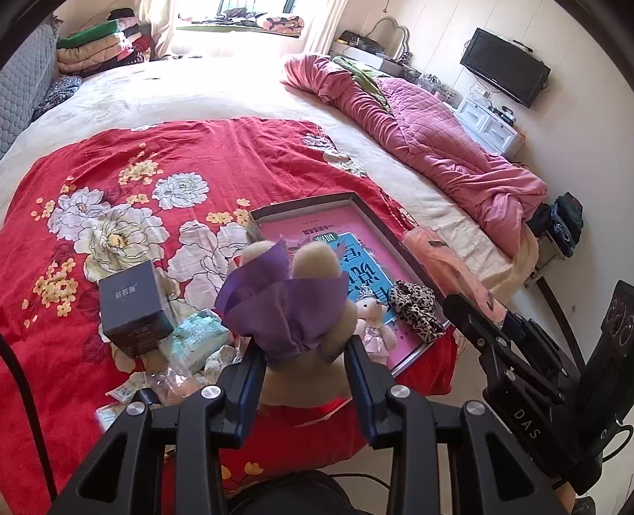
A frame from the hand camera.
Depth to the red floral blanket at x=112, y=180, please. Reply in plain English.
=> From the lens, the red floral blanket at x=112, y=180 is about 0.375 metres away.
How far does the shallow tray at x=377, y=224 lie from the point of view of this shot? Reply in plain English.
=> Looking through the camera, the shallow tray at x=377, y=224 is about 0.474 metres away.
Tell me the depth offset from the spot at x=453, y=306 to the spot at x=387, y=342. Reply in plain English.
=> The spot at x=387, y=342 is farther from the camera than the spot at x=453, y=306 by 0.161 metres.
camera to the pink dress at x=374, y=343 longer than camera to the spot at x=409, y=212?
=> no
Distance of the red floral blanket at x=112, y=180 relative to the pink dress at x=374, y=343? Reply in plain English.
=> The segment joining the pink dress at x=374, y=343 and the red floral blanket at x=112, y=180 has a length of 0.546 metres.
So how far is the spot at x=453, y=306 from the shallow tray at x=377, y=224? Reply in plain English.
=> The vector from the spot at x=453, y=306 to the shallow tray at x=377, y=224 has a length of 0.340 metres.
